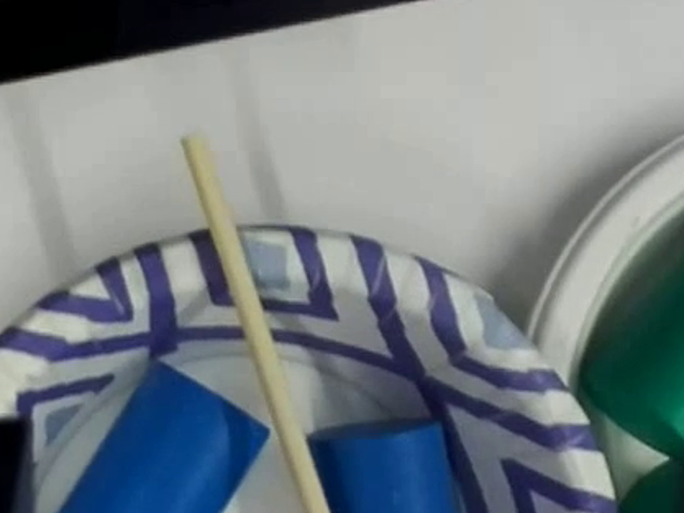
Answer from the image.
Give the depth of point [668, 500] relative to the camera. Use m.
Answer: 0.279
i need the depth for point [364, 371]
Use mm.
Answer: 274
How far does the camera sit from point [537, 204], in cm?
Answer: 29.8
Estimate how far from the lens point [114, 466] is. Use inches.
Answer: 9.5
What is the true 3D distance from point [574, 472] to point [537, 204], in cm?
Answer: 7.1
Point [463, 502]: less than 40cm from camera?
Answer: yes
